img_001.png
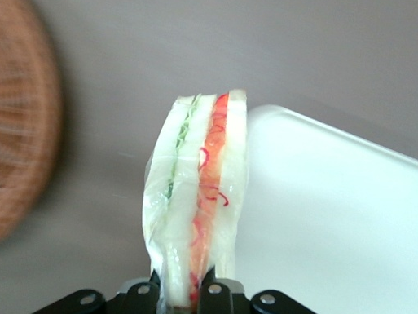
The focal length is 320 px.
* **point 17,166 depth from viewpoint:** 29 cm.
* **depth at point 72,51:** 30 cm.
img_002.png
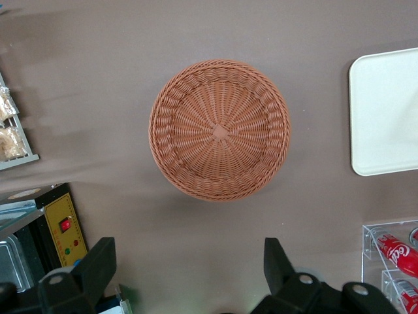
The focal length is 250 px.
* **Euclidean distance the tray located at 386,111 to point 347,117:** 8 cm.
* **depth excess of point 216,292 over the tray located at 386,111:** 11 cm.
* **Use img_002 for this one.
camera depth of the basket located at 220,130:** 56 cm.
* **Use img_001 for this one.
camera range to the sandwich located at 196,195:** 14 cm.
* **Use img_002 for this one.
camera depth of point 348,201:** 61 cm.
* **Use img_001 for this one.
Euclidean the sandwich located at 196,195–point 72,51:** 23 cm.
